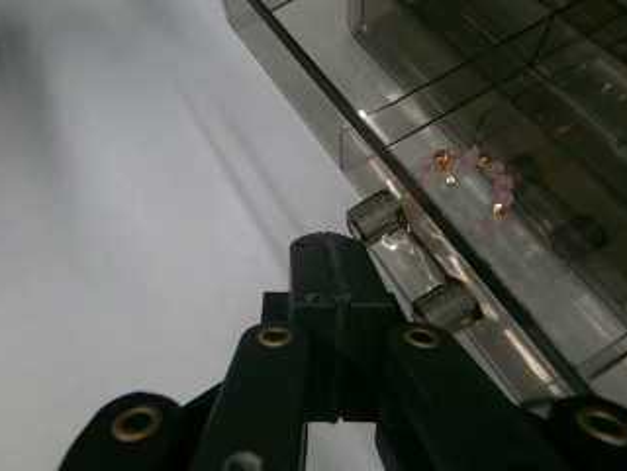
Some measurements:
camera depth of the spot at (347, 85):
18.4 cm
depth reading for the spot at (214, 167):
17.1 cm
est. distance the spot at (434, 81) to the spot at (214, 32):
10.9 cm
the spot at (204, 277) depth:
15.0 cm
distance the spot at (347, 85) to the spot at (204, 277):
10.2 cm
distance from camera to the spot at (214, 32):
20.7 cm
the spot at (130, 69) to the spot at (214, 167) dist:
7.8 cm
